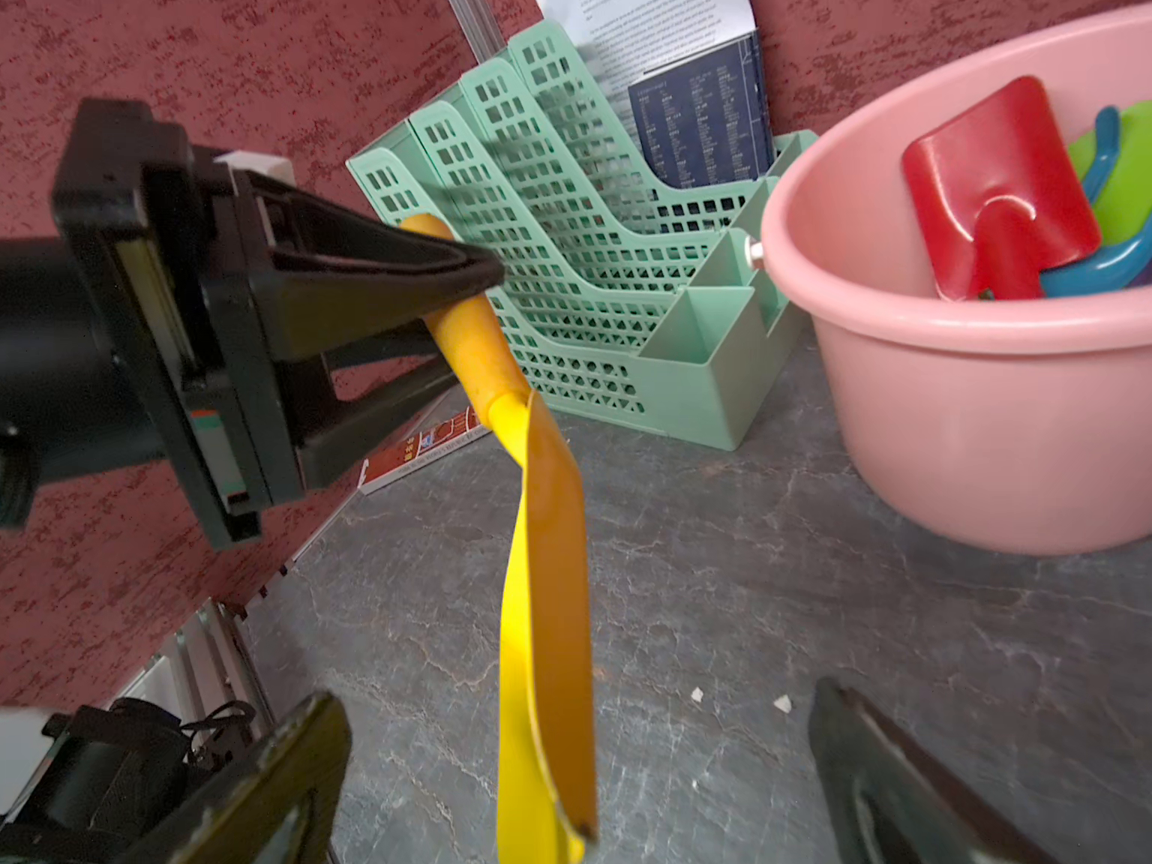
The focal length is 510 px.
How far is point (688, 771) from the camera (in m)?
0.28
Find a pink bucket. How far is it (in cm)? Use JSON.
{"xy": [1044, 427], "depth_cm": 19.8}
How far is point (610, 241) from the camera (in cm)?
55.7
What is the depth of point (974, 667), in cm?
25.4
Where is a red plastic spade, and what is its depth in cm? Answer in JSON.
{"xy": [999, 199], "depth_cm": 27.0}
